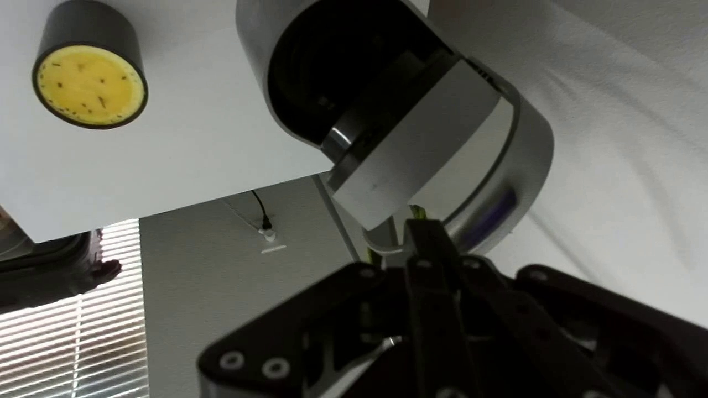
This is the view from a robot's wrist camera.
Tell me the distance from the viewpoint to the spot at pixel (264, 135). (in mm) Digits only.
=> 617
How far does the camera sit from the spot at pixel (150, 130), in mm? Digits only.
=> 544
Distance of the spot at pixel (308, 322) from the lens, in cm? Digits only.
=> 9.8
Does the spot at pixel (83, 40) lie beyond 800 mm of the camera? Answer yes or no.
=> No.
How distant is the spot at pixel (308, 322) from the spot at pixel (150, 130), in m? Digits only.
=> 0.532
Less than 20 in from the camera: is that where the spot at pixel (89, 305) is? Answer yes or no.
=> No.
